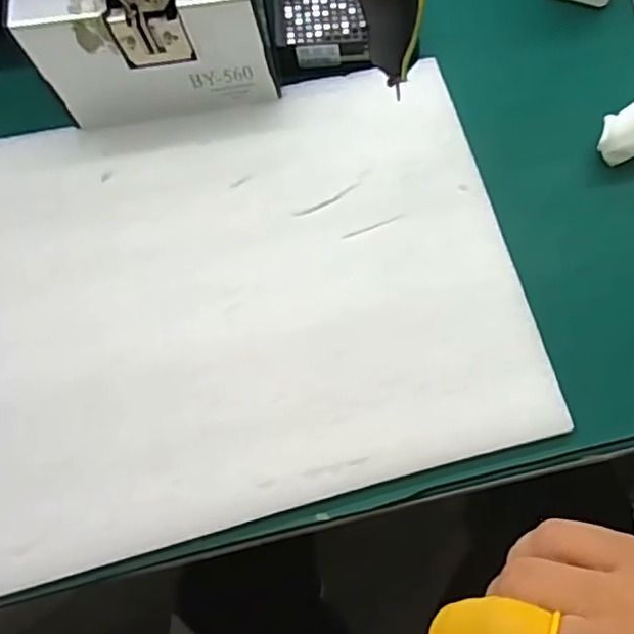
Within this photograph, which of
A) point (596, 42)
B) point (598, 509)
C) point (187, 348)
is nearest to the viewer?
point (187, 348)

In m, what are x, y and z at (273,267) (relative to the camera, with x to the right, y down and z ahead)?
(-0.021, -0.027, 0.365)

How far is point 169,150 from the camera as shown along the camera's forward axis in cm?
41.3

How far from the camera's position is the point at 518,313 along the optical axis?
326mm

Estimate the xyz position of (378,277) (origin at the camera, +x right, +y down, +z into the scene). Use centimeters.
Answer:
(3.7, -2.2, 35.1)

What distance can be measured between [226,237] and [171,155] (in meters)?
0.072

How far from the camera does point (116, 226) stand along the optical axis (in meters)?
0.390

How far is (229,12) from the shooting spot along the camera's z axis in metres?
0.362

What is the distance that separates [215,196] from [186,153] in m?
0.038

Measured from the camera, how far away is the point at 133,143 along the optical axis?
419 millimetres

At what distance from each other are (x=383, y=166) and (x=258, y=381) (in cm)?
15.0

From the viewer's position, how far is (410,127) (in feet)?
1.277

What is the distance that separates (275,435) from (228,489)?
1.31 inches

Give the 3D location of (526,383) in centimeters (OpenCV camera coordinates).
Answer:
(11.0, 3.6, 31.0)

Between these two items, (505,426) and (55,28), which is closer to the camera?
(505,426)

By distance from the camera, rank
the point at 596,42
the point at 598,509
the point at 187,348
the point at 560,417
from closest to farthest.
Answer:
1. the point at 560,417
2. the point at 187,348
3. the point at 596,42
4. the point at 598,509

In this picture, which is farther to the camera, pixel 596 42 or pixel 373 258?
pixel 596 42

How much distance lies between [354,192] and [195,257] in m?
0.097

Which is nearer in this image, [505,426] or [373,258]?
[505,426]

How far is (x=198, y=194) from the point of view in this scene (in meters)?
0.394

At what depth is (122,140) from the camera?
0.421 metres

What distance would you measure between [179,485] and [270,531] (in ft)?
0.160

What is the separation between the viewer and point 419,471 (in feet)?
1.002
